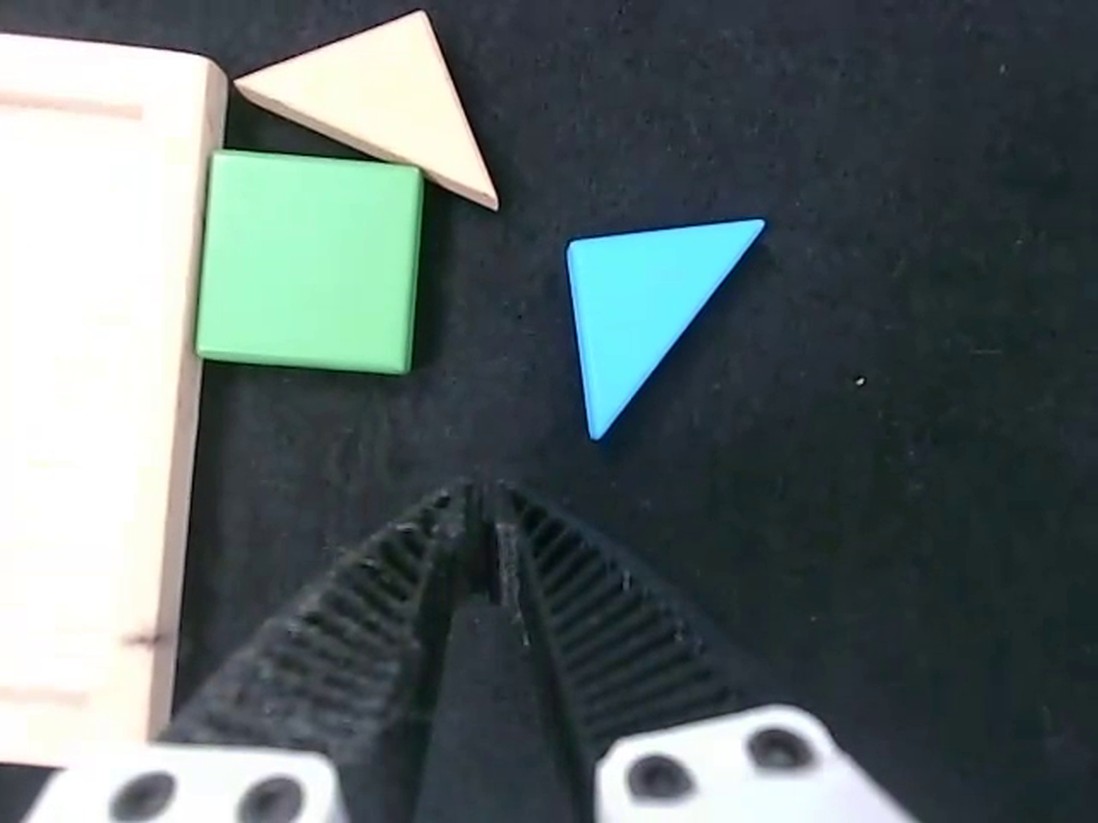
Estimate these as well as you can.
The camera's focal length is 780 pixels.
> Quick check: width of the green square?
About 36 mm.
